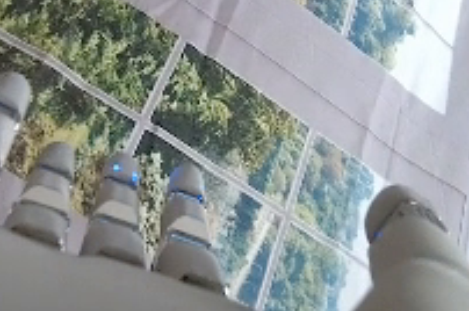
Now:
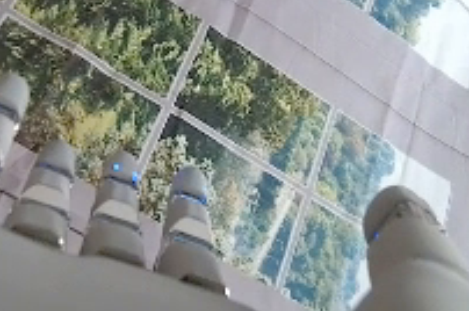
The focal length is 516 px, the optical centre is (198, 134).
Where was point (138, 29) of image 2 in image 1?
[113, 42]
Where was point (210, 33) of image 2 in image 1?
[187, 50]
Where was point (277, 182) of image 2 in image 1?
[255, 203]
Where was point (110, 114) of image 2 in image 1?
[81, 128]
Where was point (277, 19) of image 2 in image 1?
[255, 38]
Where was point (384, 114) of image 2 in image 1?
[362, 138]
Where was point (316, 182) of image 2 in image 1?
[296, 204]
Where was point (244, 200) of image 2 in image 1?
[222, 222]
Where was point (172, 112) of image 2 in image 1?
[148, 128]
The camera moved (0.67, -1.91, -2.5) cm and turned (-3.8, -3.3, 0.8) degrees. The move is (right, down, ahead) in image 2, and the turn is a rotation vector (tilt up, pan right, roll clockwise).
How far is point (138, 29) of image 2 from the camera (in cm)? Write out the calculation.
In image 1: (113, 42)
Lens distortion: small, but non-square pixels can throw off triangulation
Depth by eye ≈ 59.6 cm
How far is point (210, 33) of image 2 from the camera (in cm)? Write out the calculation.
In image 1: (187, 50)
Lens distortion: small, but non-square pixels can throw off triangulation
Depth by eye ≈ 63.0 cm
